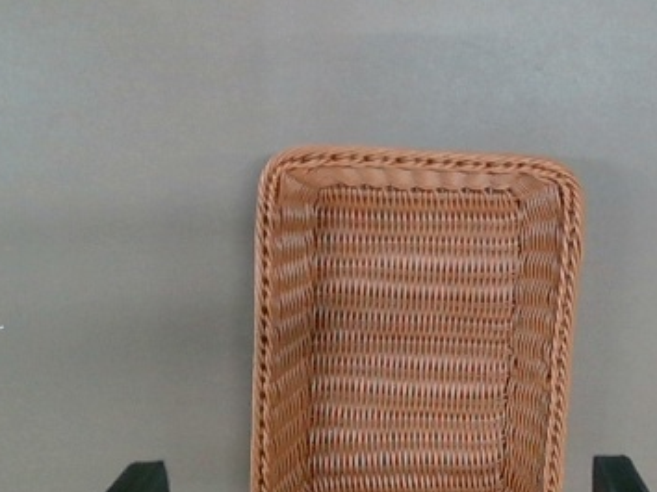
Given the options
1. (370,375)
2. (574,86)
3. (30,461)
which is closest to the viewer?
(574,86)

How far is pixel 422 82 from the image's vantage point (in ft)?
1.860

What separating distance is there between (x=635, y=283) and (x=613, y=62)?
183 mm

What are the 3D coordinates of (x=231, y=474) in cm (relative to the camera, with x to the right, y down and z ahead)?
(-8.1, 19.6, 64.5)

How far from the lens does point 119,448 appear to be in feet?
2.144

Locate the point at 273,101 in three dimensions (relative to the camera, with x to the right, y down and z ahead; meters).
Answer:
(-0.043, -0.117, 0.585)

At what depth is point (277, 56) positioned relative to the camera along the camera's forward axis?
1.898 feet

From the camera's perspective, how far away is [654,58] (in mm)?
539

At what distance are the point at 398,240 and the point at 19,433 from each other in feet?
1.203

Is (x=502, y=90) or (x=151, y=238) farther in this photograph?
(x=151, y=238)

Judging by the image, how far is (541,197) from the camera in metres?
0.541

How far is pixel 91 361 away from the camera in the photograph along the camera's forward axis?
25.34 inches

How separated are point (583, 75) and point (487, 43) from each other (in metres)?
0.082

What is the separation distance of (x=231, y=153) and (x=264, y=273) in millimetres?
110

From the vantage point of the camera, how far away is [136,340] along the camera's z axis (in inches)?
25.03

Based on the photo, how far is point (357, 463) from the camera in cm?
62.6

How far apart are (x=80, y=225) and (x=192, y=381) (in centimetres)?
15.9

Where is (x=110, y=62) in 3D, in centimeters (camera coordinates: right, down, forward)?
(-17.3, -14.8, 59.7)

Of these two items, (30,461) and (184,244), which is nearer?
(184,244)

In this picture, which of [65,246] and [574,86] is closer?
[574,86]

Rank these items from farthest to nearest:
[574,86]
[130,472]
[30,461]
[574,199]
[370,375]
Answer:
[30,461] > [370,375] > [574,86] > [574,199] > [130,472]

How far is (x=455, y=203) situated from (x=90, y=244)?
0.999 feet

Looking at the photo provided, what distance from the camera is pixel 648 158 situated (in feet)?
1.816
